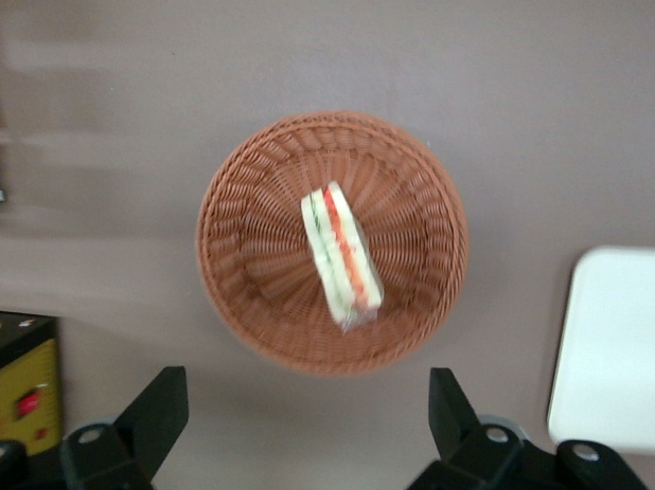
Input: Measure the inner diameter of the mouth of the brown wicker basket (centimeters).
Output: 27.4 cm
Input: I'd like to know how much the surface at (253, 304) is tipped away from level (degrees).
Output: 55°
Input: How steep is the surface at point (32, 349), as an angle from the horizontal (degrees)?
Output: 86°
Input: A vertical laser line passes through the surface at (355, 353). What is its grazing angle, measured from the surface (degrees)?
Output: 38°
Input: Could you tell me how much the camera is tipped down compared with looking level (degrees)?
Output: 77°
